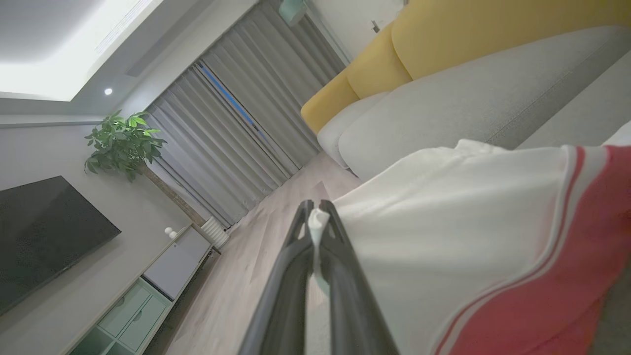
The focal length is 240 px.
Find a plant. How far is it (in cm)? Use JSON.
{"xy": [125, 143], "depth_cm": 257.2}
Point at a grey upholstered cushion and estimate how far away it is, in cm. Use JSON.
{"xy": [485, 101], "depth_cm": 50.8}
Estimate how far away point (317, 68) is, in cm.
332.7
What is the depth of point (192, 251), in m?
2.40
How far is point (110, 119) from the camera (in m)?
2.61
